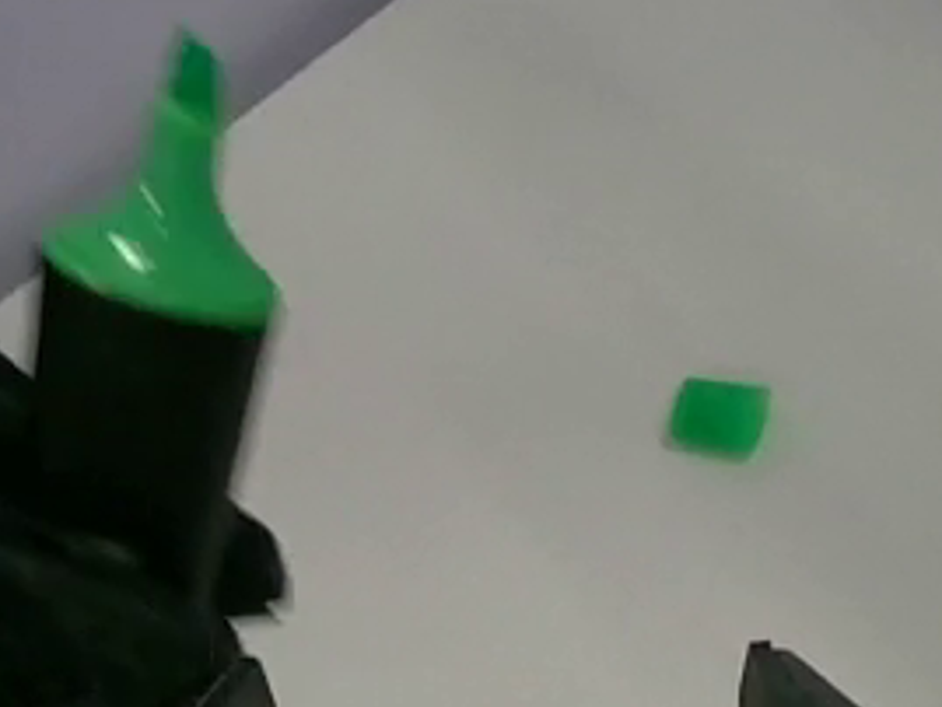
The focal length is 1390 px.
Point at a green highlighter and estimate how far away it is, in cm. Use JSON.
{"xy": [162, 309], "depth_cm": 15.2}
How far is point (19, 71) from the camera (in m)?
0.628
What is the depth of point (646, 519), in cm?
48.9
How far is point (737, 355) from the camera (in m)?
0.510
